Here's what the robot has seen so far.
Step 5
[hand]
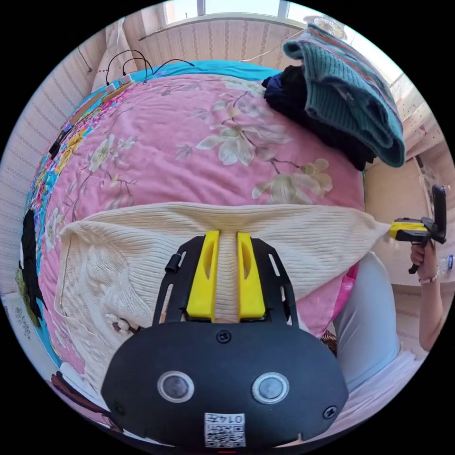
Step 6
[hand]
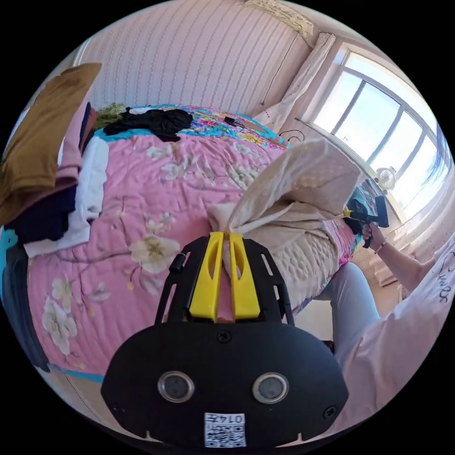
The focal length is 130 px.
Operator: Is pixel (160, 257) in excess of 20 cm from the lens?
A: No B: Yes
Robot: B
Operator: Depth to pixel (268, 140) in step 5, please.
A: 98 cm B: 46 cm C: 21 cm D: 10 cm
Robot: C
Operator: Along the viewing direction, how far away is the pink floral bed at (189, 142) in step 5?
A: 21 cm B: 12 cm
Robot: A
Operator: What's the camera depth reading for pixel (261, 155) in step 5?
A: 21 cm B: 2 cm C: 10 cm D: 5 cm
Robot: A
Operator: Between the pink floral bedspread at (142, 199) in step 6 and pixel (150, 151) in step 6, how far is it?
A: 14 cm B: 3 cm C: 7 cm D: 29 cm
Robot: D
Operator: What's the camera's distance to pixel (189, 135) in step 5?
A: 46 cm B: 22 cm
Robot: B
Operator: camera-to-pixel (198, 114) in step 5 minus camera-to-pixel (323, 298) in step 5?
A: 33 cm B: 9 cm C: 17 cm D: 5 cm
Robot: D
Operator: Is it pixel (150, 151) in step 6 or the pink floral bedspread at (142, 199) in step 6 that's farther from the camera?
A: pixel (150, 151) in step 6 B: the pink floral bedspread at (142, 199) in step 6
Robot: A
